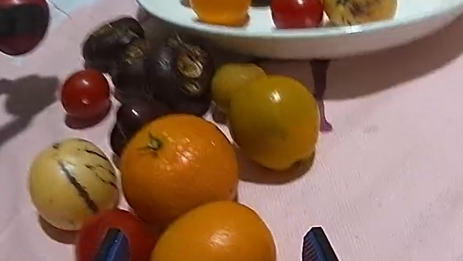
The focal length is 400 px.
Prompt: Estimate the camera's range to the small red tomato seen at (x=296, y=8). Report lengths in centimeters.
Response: approximately 20.9 centimeters

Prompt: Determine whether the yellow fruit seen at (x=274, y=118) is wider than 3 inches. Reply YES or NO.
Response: NO

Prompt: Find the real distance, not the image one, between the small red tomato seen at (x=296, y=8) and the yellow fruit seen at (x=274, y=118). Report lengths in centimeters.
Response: approximately 8.6 centimeters

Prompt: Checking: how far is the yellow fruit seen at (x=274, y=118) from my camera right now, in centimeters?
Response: approximately 15.3 centimeters

